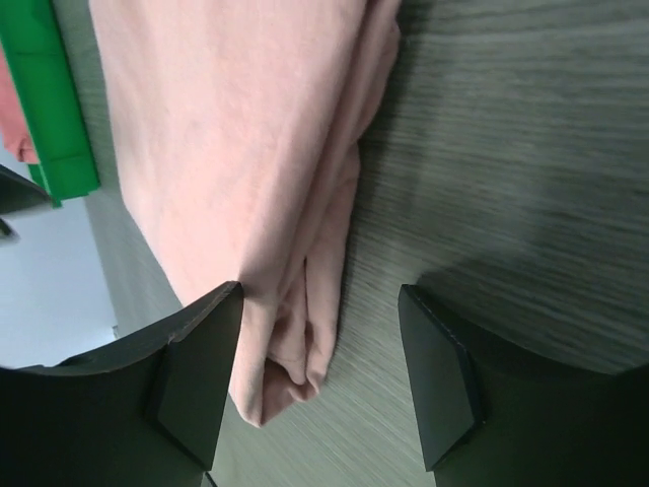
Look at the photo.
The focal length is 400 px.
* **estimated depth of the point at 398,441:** 0.18 m
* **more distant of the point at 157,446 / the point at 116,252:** the point at 116,252
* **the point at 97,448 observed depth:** 0.06 m
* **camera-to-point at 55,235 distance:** 0.73 m
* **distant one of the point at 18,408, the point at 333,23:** the point at 333,23
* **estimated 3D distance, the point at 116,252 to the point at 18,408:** 0.61 m
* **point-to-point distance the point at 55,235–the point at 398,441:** 0.78 m
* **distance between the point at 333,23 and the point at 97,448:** 0.11 m
